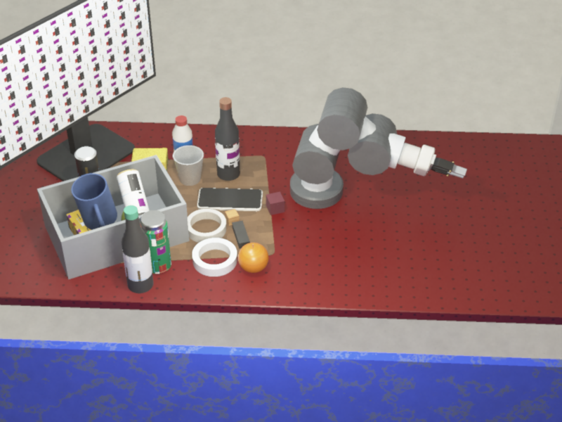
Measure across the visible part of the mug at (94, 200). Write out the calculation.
True size: about 8.0 cm
Opposite edges: (77, 206), (110, 195)
Size in pixels = sqrt((110 - 77)^2 + (206 - 195)^2) = 35 px
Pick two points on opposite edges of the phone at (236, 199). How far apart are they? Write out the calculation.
True size: about 15.9 cm
Opposite edges: (198, 198), (261, 200)
Size in pixels = sqrt((261 - 198)^2 + (200 - 198)^2) = 63 px
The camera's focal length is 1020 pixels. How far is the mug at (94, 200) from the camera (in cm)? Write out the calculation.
Depth = focal length * true size / size in pixels = 1020 * 8.0 / 35 = 233.1 cm
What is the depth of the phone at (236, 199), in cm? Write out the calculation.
Depth = focal length * true size / size in pixels = 1020 * 15.9 / 63 = 257.4 cm
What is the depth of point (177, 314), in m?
3.408
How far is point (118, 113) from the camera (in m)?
4.232
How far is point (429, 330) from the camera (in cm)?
335.7
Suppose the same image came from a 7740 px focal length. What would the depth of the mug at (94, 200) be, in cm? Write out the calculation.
Depth = focal length * true size / size in pixels = 7740 * 8.0 / 35 = 1769.1 cm
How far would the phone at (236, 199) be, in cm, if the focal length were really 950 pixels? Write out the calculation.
Depth = focal length * true size / size in pixels = 950 * 15.9 / 63 = 239.8 cm
